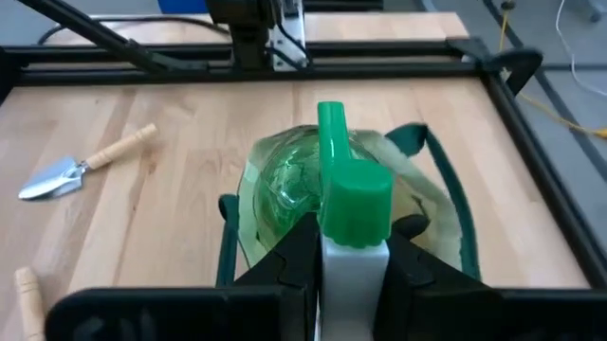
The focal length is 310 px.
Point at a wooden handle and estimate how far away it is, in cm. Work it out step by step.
Position in the image: (134, 140)
Endpoints: (88, 165), (157, 128)
Apparent size = √((157 - 88)² + (165 - 128)²) = 78 px
Real size ≈ 9.3 cm
Distance from the camera = focal length · real size / apparent size = 310 · 9.3 / 78 = 37.0 cm
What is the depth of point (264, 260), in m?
0.069
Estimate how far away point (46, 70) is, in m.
0.455
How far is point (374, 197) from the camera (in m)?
0.069
